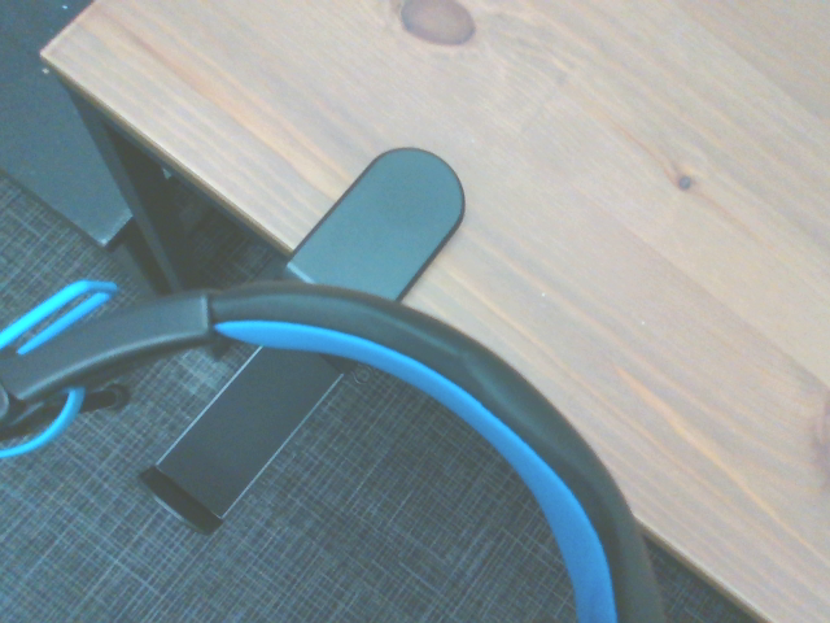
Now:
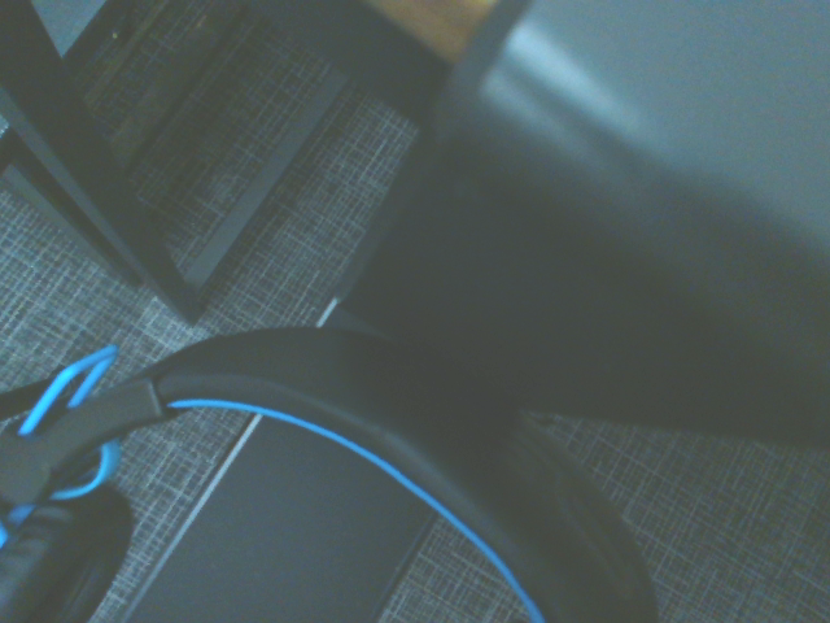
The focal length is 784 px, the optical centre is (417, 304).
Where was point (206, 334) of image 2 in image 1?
[231, 367]
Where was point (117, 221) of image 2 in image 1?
[187, 282]
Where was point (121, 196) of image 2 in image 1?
[191, 268]
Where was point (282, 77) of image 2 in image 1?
hidden
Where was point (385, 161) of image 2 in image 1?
hidden
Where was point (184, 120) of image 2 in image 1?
hidden
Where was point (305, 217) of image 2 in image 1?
hidden
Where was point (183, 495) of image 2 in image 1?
hidden
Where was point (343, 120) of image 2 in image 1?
hidden
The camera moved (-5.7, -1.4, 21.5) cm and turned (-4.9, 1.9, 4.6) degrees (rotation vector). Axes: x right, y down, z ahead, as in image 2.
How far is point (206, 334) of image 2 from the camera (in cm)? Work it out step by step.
Same point in image 1: (231, 367)
Lens distortion: small
Without the rotation = (231, 367) rotated by (4.9, -1.9, -4.6) degrees = (207, 316)
Disparity in y = 316 - 334 = -18 px
Pixels from centre = 316 - 304 = 12 px
Depth = (focal length * move down - pixels from centre * move ahead) / disparity = (784 * (-1.4) - 12 * 21.5) / (-18) = (-1097.6 - 258) / (-18) = -1355.6 / (-18) = 75.3 cm
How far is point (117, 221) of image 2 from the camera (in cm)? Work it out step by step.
Same point in image 1: (187, 282)
Lens distortion: small
Without the rotation = (187, 282) rotated by (4.9, -1.9, -4.6) degrees = (153, 234)
Disparity in x = 153 - 117 = 36 px
Pixels from centre = 153 - 417 = -264 px
Depth = (focal length * move right - pixels from centre * move ahead) / disparity = (784 * (-5.7) - (-264) * 21.5) / 36 = (-4468.8 - (-5676)) / 36 = 1207.2 / 36 = 33.5 cm
